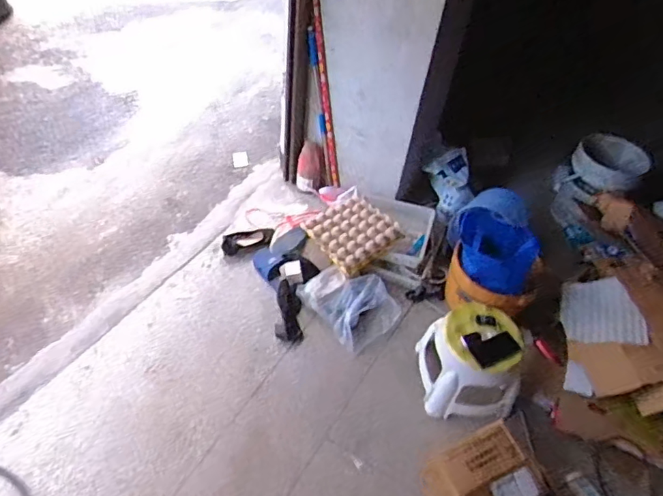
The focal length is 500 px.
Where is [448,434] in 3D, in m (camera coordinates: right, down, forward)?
(0.379, 0.604, 1.635)

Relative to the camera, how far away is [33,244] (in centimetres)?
211.8

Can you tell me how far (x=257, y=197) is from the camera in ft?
7.818

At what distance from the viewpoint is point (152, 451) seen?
1.518m

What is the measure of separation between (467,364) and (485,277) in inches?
15.68

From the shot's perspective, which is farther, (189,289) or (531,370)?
(189,289)

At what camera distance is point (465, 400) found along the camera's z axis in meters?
1.635

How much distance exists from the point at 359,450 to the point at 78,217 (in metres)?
1.601

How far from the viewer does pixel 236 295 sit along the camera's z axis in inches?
76.73

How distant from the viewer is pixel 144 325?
1850 mm

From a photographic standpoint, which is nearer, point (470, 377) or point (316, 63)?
point (470, 377)

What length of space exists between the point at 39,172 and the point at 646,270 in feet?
8.692

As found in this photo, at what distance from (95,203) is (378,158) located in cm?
133.3

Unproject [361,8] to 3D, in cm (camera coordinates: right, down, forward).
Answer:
(10.5, -85.0, 179.0)

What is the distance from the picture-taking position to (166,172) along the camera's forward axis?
2524 millimetres

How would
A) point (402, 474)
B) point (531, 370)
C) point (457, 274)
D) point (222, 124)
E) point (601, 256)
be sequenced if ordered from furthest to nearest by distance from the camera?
point (222, 124) > point (601, 256) > point (457, 274) > point (531, 370) > point (402, 474)

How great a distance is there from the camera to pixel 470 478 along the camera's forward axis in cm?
136.1

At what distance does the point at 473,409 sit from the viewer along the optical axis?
162.2 centimetres

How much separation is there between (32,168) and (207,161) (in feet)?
2.743

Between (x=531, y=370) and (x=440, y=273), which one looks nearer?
(x=531, y=370)

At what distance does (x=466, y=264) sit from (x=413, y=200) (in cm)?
52.4

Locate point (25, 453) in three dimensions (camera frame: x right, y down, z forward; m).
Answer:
(-0.904, 0.608, 1.491)

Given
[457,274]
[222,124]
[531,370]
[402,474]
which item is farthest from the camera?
[222,124]
